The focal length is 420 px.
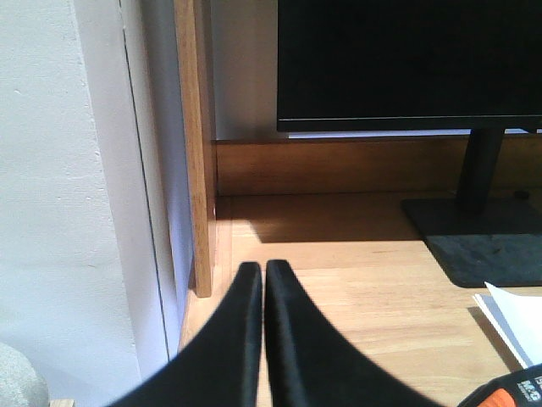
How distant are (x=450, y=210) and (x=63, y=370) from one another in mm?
505

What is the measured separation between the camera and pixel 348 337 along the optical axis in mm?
376

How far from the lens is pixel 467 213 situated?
561 millimetres

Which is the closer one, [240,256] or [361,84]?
[361,84]

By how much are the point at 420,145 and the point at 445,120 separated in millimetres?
199

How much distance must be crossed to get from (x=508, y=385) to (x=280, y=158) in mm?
389

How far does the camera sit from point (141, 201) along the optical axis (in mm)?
465

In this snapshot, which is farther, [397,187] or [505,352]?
[397,187]

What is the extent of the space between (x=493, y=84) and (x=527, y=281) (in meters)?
0.204

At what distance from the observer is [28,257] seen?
0.395 metres

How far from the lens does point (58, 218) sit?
379 millimetres

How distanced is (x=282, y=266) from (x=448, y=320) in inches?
13.49

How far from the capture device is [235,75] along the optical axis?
0.579 metres

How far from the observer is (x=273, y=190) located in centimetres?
62.3

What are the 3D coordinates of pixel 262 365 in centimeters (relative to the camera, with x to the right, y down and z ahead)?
(0.1, 4.3, 10.4)

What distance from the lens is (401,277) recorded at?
0.451 m

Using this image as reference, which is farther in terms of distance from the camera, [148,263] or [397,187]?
[397,187]

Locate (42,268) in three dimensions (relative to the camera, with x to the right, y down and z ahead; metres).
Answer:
(-0.204, 0.075, 0.401)

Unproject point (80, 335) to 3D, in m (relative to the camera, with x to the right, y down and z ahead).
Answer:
(-0.186, 0.151, 0.442)

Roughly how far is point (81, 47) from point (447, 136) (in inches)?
19.38

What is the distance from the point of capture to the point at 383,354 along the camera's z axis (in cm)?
36.0

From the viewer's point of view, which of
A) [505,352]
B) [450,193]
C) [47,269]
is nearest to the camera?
[505,352]

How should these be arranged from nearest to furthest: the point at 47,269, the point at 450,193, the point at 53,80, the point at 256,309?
the point at 256,309 < the point at 53,80 < the point at 47,269 < the point at 450,193
